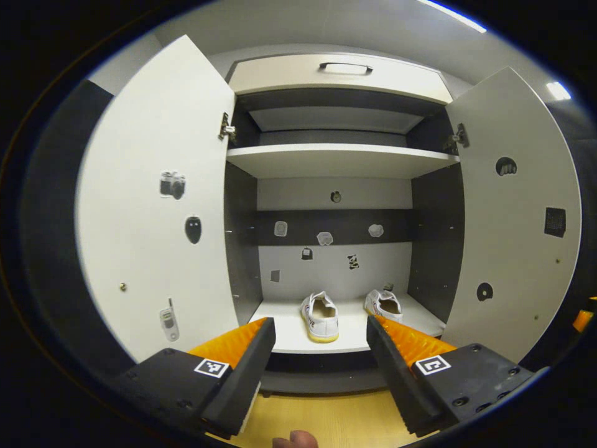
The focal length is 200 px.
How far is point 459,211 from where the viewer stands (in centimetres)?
31.7

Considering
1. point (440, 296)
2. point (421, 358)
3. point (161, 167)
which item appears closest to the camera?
point (421, 358)

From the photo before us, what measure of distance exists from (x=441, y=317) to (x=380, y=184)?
1.552 ft

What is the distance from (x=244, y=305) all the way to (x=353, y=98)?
1.994 ft

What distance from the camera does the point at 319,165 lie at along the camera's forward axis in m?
0.444

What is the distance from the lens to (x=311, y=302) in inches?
17.50

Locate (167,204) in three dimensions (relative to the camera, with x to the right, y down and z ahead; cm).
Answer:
(-14.6, -2.5, 18.6)

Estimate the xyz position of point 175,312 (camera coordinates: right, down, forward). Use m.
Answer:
(-0.146, 0.113, 0.176)

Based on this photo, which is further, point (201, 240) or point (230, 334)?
point (201, 240)

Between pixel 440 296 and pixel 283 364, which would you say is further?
pixel 283 364

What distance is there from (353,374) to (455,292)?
1.210 feet

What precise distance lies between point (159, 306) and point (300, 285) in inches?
19.20

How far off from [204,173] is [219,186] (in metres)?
0.050

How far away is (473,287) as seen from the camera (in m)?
0.245

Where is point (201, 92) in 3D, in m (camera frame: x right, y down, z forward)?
(-0.149, -0.217, 0.204)

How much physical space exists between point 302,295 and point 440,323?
42.5 centimetres

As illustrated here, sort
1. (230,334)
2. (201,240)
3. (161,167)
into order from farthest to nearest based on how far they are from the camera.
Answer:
(201,240)
(161,167)
(230,334)

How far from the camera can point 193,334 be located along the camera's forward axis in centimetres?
19.7

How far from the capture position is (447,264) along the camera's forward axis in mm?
360

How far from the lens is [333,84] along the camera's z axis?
12.04 inches

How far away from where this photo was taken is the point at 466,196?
0.934 ft

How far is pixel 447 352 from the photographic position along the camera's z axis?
57 millimetres

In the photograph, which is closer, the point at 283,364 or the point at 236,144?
the point at 236,144
